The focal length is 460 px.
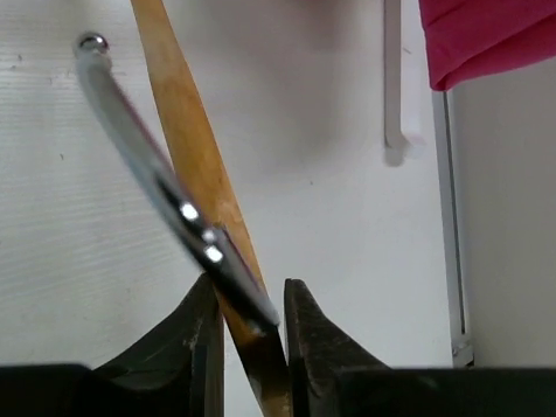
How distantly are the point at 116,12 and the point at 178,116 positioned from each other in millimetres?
191

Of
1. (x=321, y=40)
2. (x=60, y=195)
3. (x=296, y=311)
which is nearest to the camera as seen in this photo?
(x=296, y=311)

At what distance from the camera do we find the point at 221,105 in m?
0.342

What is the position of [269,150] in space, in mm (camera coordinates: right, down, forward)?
(-7, -46, 367)

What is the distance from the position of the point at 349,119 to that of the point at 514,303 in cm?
31.5

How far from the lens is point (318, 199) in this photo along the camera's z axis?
397 mm

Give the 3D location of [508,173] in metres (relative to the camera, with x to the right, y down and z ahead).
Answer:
(0.262, -0.039, 0.517)

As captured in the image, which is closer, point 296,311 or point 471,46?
point 296,311

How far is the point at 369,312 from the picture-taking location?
436mm

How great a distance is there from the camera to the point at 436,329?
0.500m

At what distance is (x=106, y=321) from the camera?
0.959 ft

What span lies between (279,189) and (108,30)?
16.5 centimetres

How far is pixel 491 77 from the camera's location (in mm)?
511

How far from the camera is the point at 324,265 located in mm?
402

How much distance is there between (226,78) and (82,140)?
115mm

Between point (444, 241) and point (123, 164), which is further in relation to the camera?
point (444, 241)

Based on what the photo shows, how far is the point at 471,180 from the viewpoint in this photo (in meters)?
0.546

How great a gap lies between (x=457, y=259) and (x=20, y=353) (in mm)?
463

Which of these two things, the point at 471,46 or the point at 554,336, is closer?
the point at 471,46

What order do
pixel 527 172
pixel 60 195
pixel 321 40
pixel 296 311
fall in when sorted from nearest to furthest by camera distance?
pixel 296 311
pixel 60 195
pixel 321 40
pixel 527 172

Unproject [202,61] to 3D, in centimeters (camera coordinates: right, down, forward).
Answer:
(-5.4, -10.5, 33.3)

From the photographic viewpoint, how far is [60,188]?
277mm

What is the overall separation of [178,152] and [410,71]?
35.5 centimetres
